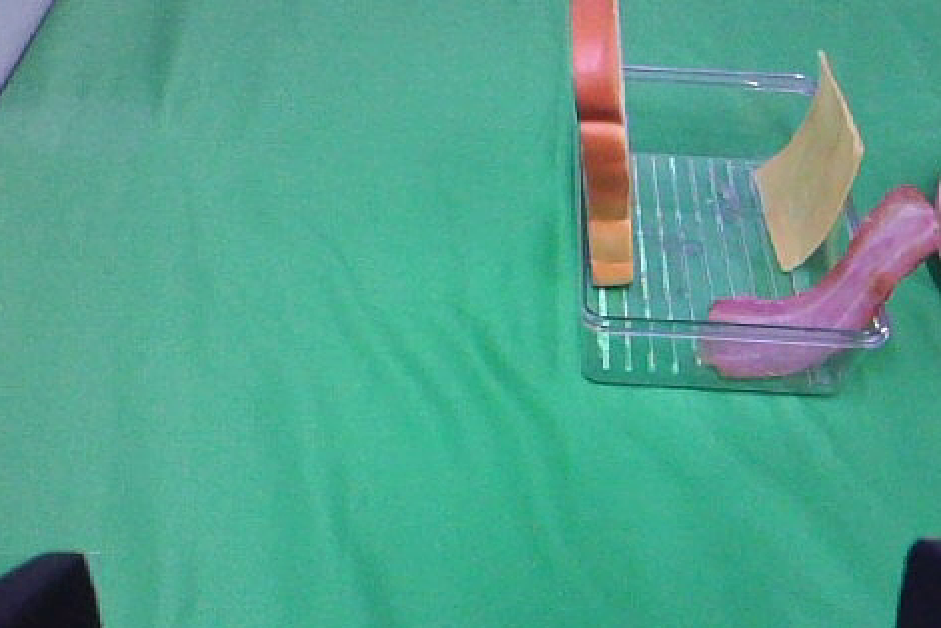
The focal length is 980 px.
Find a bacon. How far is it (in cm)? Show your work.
Position in the image: (898, 235)
Edges: (714, 366), (940, 222)
Span in pixels = √((940 - 714)² + (366 - 222)²) = 268 px
Actual span ≈ 11.2 cm
Depth = focal length · actual span / span in pixels = 980 · 11.2 / 268 = 41.0 cm
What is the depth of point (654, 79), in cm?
55.5
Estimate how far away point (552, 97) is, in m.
0.608
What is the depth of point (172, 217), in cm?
52.1
